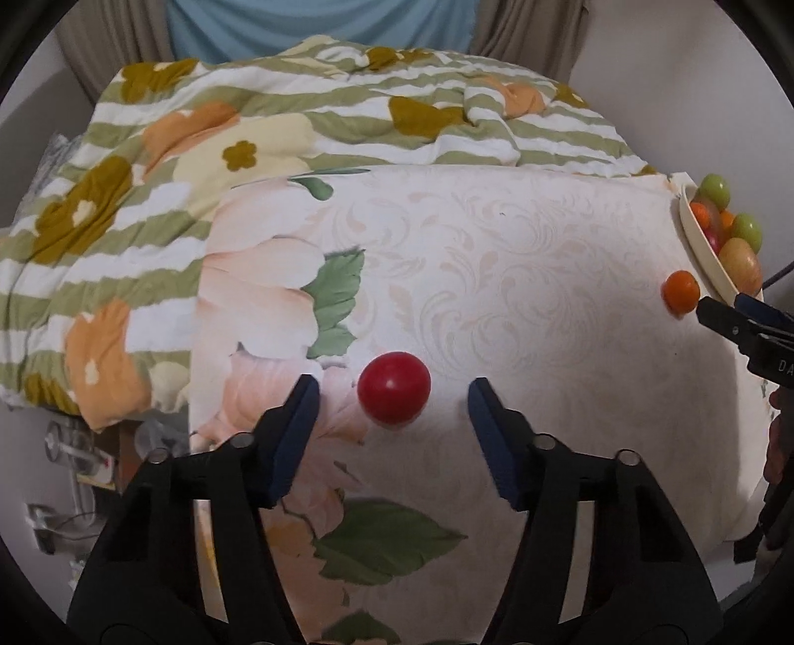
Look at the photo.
In this image, is the small red fruit narrower than 2 inches? Write 1 for yes and 0 for no.
1
Measure the small red fruit at (394, 387) to the floral tablecloth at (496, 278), straight line. (in inches) Reply in plain English.
Around 3.8 inches, point to point.
Can you tell how far the floral tablecloth is from the camera? (in inches) Reply in plain English.
Its depth is about 7.1 inches.
The small red fruit is how far from the camera? (in inches) Reply in plain English.
I'd say 4.9 inches.
